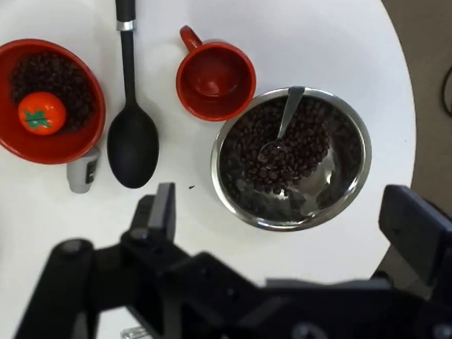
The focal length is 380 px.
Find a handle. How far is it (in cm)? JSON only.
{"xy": [193, 42], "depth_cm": 43.4}
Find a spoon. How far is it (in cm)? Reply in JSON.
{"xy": [295, 91], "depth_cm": 47.8}
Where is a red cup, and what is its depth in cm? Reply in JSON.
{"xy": [216, 74], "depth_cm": 50.5}
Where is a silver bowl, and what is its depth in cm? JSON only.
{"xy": [314, 201], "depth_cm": 52.7}
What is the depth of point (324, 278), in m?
0.639
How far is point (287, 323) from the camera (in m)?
0.073
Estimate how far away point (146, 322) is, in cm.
10.9
